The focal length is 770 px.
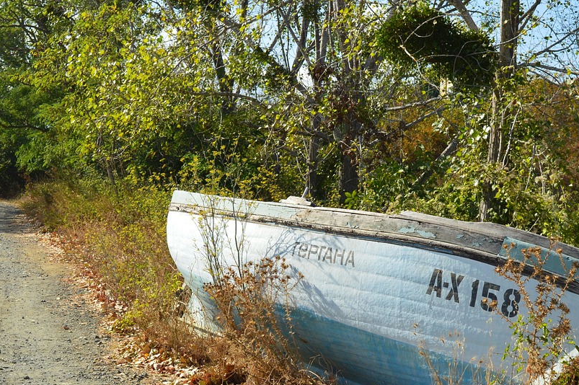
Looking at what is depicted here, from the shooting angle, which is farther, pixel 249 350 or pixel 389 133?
pixel 389 133

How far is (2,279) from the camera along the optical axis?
44.7 ft

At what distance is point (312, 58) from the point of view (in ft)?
45.3

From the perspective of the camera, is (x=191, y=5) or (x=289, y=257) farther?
(x=191, y=5)

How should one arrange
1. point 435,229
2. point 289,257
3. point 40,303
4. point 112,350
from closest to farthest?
point 435,229 → point 289,257 → point 112,350 → point 40,303

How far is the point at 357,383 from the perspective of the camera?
6.85 metres

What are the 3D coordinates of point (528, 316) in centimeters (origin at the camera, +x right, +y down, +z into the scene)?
(170, 88, 540)

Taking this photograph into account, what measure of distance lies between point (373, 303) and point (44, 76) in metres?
18.7

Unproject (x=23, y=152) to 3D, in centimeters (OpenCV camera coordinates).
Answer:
(-1042, -158, 3078)

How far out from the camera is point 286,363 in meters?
6.69

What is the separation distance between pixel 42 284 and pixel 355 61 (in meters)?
6.47

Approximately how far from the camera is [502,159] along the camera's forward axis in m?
8.38

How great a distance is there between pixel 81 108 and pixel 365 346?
10.2 metres

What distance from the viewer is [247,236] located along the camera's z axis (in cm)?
764

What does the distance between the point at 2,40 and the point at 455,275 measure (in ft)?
96.6

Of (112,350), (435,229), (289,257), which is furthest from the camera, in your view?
(112,350)

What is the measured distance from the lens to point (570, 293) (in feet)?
17.3

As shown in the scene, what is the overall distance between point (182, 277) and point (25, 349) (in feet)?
6.14

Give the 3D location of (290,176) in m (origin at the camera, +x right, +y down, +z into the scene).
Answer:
(0.03, -0.29, 14.57)

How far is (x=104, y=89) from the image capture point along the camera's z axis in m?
12.3

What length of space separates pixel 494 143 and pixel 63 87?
18.2 metres

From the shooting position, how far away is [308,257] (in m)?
6.86
